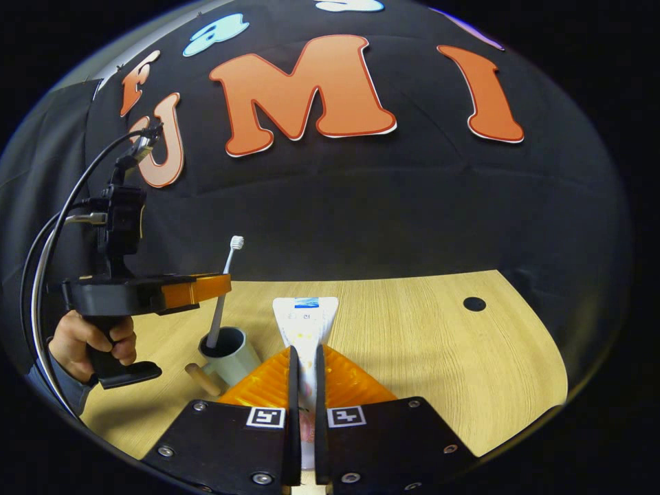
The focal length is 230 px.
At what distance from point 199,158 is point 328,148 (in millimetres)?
309

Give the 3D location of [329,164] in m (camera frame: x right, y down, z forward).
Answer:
(0.003, -0.183, 0.405)

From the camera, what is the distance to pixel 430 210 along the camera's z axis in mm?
426

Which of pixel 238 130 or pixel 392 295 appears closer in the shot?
pixel 238 130

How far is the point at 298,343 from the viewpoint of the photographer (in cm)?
13.2

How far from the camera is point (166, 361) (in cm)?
29.1

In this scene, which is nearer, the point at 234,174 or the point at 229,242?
the point at 234,174

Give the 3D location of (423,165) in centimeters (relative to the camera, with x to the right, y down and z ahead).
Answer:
(18.4, -18.0, 37.5)

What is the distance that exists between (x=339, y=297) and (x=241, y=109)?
52.3 cm

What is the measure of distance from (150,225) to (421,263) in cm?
82.2

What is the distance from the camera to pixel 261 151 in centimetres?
40.1

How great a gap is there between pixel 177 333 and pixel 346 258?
455 millimetres

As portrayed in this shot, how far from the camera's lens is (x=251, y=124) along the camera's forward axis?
366 mm

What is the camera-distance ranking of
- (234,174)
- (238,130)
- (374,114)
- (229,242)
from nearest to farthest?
1. (374,114)
2. (238,130)
3. (234,174)
4. (229,242)

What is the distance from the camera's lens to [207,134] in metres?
0.38

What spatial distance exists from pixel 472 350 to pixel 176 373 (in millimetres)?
532

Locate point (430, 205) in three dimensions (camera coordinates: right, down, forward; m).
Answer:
(0.211, -0.100, 0.419)

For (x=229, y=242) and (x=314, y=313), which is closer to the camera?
(x=314, y=313)

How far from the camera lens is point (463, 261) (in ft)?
1.60

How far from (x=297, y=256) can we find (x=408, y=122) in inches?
16.75

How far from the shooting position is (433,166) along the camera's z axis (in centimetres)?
37.2

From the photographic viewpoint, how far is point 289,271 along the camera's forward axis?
22.61 inches

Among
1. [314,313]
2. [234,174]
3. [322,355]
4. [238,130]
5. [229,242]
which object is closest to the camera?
[322,355]
